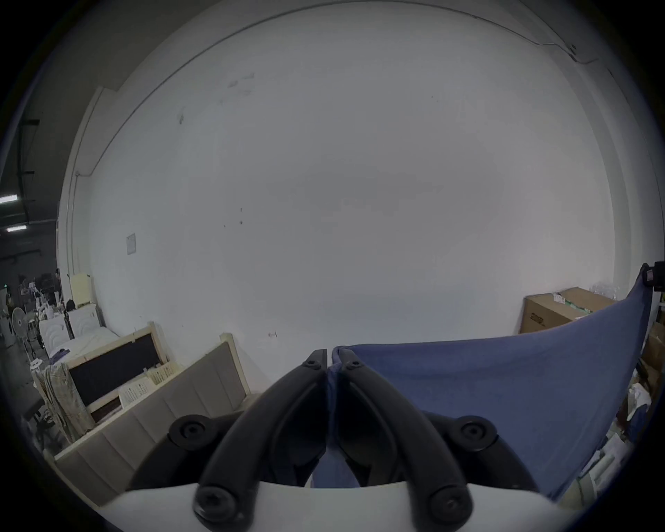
Prompt: From where the camera is, is the spot at (158,285) the more distant one compared to the spot at (345,300)?
Response: yes

Prompt: the depth at the spot at (360,381)?
Response: ~7.5cm

Prompt: Would you say the spot at (172,288) lies more than 60cm from where the camera is?
Response: yes

Prompt: Distance of the spot at (484,262) relative to the spot at (172,288)?
Response: ~176.0cm

Prompt: Looking at this photo, is the spot at (484,262) or the spot at (168,343) farther from where the picture was taken?
Response: the spot at (168,343)

